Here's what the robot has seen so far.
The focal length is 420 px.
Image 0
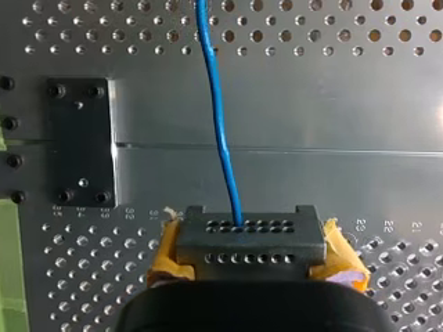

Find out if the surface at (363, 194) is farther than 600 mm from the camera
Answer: no
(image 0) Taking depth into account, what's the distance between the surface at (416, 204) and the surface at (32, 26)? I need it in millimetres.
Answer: 310 mm
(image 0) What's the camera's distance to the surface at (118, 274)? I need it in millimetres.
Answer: 347 mm
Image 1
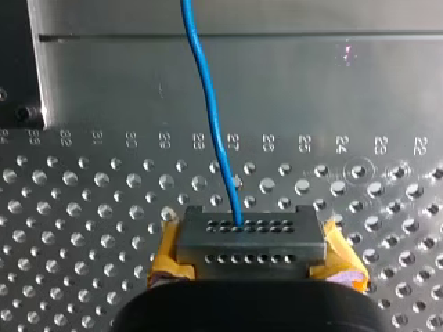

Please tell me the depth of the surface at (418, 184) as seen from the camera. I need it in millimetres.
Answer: 222 mm
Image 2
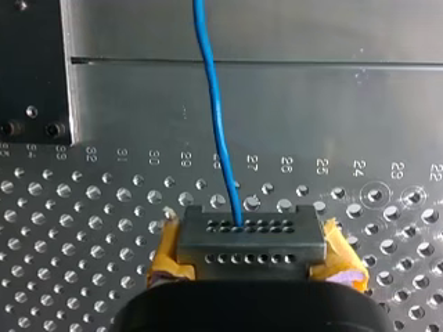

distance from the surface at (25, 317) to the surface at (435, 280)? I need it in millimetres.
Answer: 272 mm
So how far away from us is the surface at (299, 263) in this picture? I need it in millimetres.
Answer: 113 mm
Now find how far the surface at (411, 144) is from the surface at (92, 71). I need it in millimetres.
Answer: 184 mm
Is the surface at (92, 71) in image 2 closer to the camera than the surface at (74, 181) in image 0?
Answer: yes
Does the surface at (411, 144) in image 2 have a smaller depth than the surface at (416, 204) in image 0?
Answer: yes
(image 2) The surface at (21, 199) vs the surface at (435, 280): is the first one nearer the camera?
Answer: no
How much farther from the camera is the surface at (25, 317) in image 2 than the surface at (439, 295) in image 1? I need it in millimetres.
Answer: 64 mm
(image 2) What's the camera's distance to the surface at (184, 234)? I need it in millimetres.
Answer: 119 mm
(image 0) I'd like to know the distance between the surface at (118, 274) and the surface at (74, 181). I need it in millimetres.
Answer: 84 mm
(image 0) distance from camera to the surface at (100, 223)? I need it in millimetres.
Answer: 340 mm
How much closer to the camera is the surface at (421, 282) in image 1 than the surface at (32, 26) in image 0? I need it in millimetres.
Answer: 83 mm
